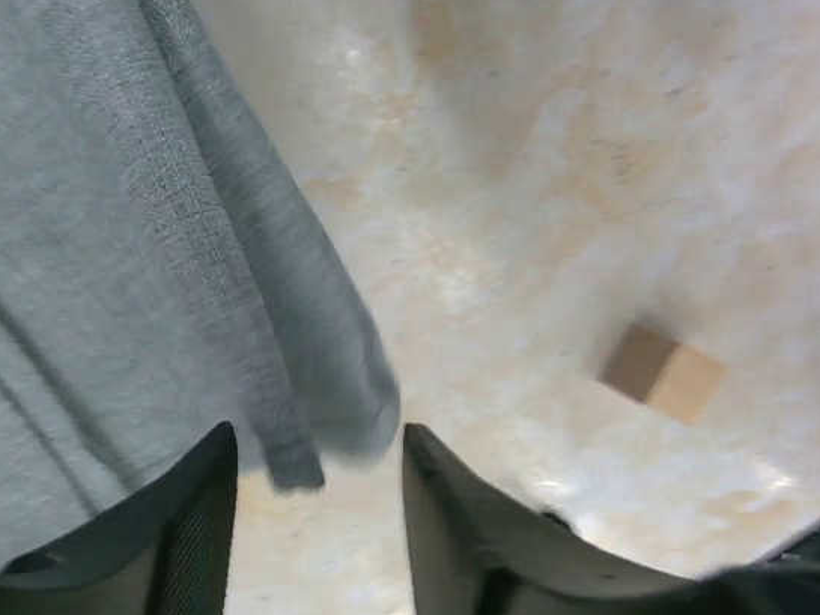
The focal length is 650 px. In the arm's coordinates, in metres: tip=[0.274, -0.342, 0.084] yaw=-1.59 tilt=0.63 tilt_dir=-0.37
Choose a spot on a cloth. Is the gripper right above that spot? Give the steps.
Cloth: at (11, 280)
Where the gripper would land: (274, 364)
Error right in the image ≈ -0.075 m
Error up in the image ≈ 0.029 m
Image right, in the arm's axes = (cos(yaw), sin(yaw)) = (cos(-1.59), sin(-1.59)) = (-0.019, -1.000)
Image up, in the arm's axes = (-sin(yaw), cos(yaw)) = (1.000, -0.019)
Move = error right × image right + error up × image up = -0.075 × (-0.019, -1.000) + 0.029 × (1.000, -0.019) = (0.030, 0.074) m
Target = tip + move = (0.274, -0.342) + (0.030, 0.074) = (0.304, -0.268) m
Distance to move = √(0.030² + 0.074²) = 0.080 m
Lined up (within 0.02 m)? 0.080 ≥ 0.02, so no
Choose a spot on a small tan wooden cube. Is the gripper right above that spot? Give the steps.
Small tan wooden cube: at (658, 372)
Where the gripper would land: (274, 364)
Error right in the image ≈ 0.129 m
Error up in the image ≈ -0.007 m
Image right, in the arm's axes = (cos(yaw), sin(yaw)) = (cos(-1.59), sin(-1.59)) = (-0.019, -1.000)
Image up, in the arm's axes = (-sin(yaw), cos(yaw)) = (1.000, -0.019)
Move = error right × image right + error up × image up = 0.129 × (-0.019, -1.000) + (-0.007) × (1.000, -0.019) = (-0.009, -0.129) m
Target = tip + move = (0.274, -0.342) + (-0.009, -0.129) = (0.265, -0.471) m
Distance to move = √((-0.009)² + (-0.129)²) = 0.129 m
Lined up (within 0.02 m)? 0.129 ≥ 0.02, so no
